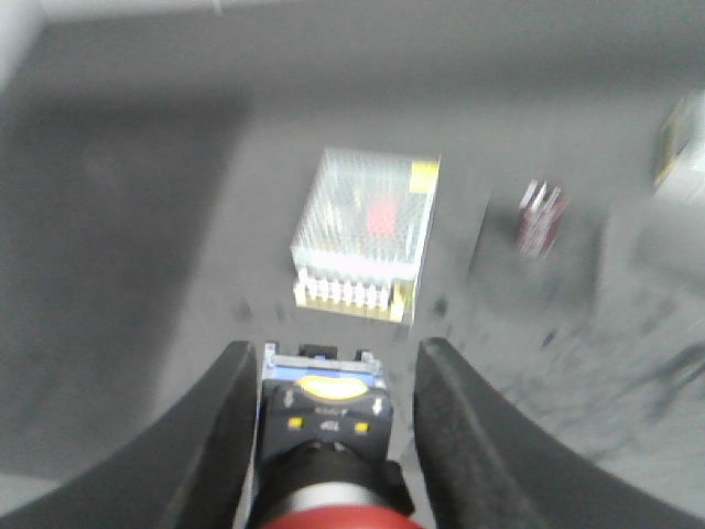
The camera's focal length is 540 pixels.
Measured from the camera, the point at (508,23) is 65.4 cm away.
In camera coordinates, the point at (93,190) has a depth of 54.3 cm.
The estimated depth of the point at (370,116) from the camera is 57.4 cm.
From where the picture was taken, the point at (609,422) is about 35.4 cm away.
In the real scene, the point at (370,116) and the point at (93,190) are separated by 29.0 cm, point to point.
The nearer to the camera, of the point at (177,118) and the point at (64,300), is the point at (64,300).
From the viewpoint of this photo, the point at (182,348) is 41.9 cm away.
